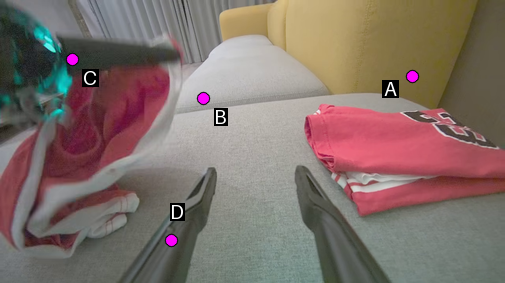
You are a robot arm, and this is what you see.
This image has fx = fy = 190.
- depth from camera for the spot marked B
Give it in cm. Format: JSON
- {"estimate_cm": 60.7}
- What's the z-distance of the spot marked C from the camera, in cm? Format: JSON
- {"estimate_cm": 10.9}
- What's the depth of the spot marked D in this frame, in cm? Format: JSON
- {"estimate_cm": 6.5}
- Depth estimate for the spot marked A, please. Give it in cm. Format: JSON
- {"estimate_cm": 51.7}
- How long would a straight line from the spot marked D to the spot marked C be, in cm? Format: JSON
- {"estimate_cm": 12.4}
